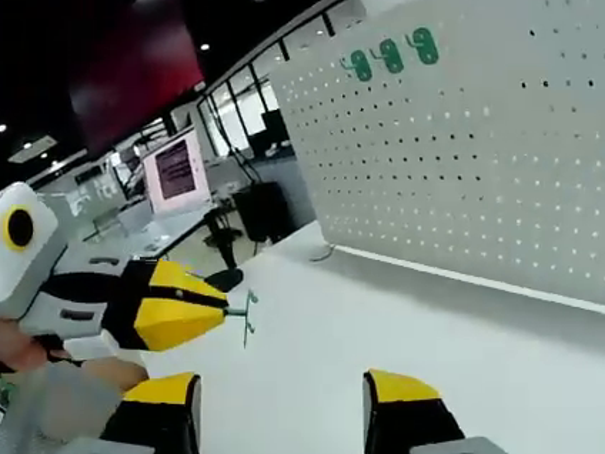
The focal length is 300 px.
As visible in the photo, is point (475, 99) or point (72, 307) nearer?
point (72, 307)

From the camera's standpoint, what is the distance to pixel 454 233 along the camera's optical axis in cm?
37.4

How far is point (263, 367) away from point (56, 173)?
5.97m

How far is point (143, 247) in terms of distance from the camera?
735 millimetres

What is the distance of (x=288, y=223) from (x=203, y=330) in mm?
2712

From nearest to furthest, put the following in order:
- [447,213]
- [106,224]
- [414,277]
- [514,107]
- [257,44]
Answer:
1. [514,107]
2. [447,213]
3. [414,277]
4. [257,44]
5. [106,224]

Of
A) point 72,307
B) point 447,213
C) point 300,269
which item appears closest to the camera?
point 72,307

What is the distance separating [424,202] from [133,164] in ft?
18.71

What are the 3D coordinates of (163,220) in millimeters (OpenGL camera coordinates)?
(-458, 23, -921)

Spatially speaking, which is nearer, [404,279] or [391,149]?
[391,149]

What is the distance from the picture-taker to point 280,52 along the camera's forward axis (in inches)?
164.78

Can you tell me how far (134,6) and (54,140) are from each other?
514.0 centimetres

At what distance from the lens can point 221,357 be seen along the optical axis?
40.3 cm

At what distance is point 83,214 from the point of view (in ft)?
14.04

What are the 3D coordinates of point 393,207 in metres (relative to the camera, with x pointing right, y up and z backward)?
(0.138, 0.029, -0.443)

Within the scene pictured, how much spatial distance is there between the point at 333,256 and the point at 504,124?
40.7 cm

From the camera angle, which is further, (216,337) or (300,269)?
(300,269)

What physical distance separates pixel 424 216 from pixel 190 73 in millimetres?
584

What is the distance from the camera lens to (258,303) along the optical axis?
0.52 m

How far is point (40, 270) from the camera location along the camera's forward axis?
136 mm

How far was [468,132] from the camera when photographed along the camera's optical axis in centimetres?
29.4

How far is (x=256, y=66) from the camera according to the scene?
4.62 m

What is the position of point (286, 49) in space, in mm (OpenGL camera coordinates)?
(-213, 2780, -4120)
